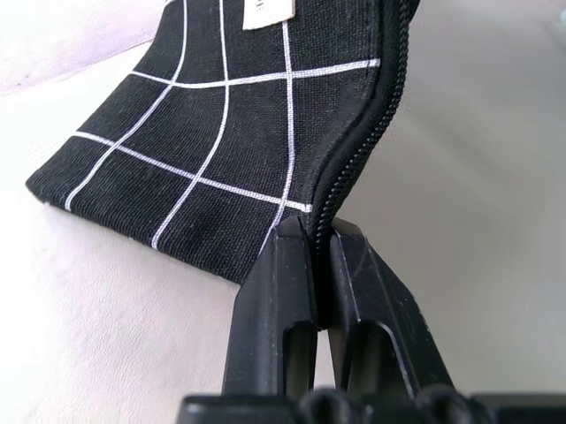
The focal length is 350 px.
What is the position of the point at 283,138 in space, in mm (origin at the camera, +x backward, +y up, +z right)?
(-115, 25, 0)

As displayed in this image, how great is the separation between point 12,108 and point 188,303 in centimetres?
11.7

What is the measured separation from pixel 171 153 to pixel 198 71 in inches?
1.64

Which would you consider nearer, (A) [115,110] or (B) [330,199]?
(B) [330,199]

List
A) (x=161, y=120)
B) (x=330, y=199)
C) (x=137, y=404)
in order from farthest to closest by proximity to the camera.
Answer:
1. (x=161, y=120)
2. (x=137, y=404)
3. (x=330, y=199)

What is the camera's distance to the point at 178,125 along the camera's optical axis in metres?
0.14

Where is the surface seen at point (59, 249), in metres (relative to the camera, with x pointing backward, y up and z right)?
(-0.120, -0.013, -0.078)

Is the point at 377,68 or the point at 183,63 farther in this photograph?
the point at 183,63

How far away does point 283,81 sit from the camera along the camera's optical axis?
11.8 centimetres

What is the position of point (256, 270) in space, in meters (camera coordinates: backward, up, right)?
(-0.073, -0.012, -0.005)

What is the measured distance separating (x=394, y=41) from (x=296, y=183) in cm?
4.7

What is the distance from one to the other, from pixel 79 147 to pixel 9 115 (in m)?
0.04

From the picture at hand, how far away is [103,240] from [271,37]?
3.69 inches

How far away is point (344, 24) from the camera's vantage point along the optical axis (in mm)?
99

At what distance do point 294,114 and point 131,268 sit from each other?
0.245ft

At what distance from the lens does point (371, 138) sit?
82mm

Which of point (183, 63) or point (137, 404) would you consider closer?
point (137, 404)

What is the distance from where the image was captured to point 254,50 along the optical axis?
0.13 m

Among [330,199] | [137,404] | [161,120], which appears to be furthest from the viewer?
[161,120]

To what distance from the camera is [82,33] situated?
0.565 feet

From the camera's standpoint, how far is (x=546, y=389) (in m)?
0.10

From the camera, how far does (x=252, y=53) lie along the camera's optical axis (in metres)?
0.13

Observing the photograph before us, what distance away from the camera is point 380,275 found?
6.8 centimetres
